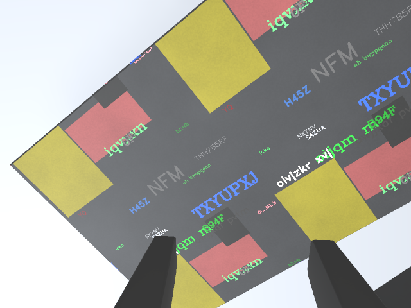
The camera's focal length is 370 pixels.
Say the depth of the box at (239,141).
19.5 cm
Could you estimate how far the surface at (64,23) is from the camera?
27.3 cm
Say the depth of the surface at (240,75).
18.2 cm
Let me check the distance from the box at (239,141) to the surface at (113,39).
14.1 cm
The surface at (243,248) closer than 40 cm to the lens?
yes
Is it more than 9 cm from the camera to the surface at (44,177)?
yes
